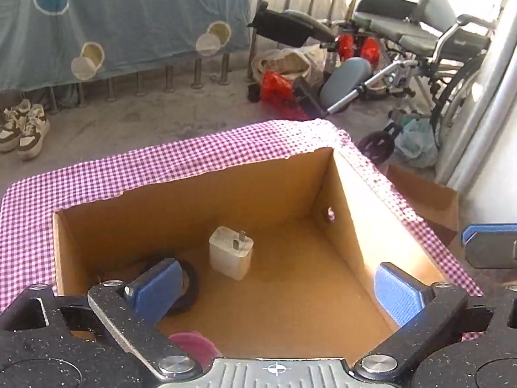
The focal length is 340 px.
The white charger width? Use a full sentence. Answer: The white charger is roughly 0.043 meters across.
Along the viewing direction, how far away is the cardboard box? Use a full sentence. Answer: The cardboard box lies at roughly 0.355 meters from the camera.
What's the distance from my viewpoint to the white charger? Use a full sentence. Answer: In camera coordinates, the white charger has a depth of 0.325 meters.
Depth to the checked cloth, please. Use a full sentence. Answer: From the look of it, the checked cloth is 0.361 meters from the camera.
